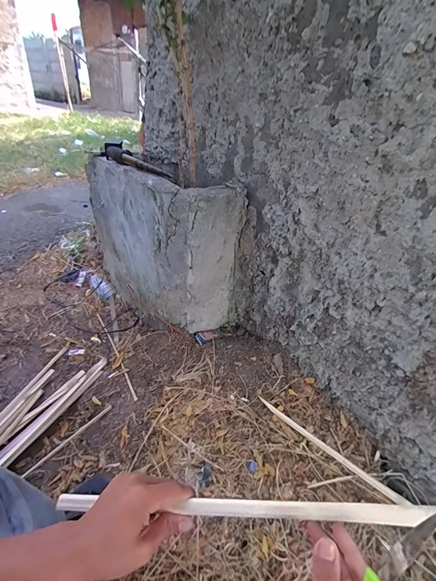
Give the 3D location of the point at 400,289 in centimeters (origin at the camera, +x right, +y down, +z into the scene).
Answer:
(42.8, -0.2, 66.9)

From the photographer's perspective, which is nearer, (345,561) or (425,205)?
(345,561)

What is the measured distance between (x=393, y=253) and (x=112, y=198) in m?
0.960

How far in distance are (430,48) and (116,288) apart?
1.322 meters

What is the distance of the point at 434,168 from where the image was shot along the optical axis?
21.73 inches

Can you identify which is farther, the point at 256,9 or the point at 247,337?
the point at 247,337

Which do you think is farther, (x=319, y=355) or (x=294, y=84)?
(x=319, y=355)

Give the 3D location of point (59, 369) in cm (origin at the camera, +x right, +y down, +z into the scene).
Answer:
(-57.2, 28.5, 103.1)

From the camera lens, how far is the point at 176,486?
323 mm

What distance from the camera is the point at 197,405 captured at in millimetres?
909

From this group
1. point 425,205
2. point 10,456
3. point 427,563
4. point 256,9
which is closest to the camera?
point 425,205

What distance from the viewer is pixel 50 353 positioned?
3.557ft

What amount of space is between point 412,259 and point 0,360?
1347 millimetres

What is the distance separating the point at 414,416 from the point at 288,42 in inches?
38.63

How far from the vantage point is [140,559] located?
284 millimetres

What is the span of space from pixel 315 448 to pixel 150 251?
0.786 meters

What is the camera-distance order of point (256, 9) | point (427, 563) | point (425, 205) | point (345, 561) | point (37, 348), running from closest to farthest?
point (345, 561), point (425, 205), point (427, 563), point (256, 9), point (37, 348)

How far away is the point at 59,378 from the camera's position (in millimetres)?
999

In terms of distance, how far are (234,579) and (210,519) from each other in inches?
4.71

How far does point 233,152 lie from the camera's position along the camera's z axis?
0.926 m

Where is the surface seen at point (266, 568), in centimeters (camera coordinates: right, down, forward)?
(10.8, 61.7, 63.5)

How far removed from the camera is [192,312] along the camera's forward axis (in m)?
1.028

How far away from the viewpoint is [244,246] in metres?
0.991
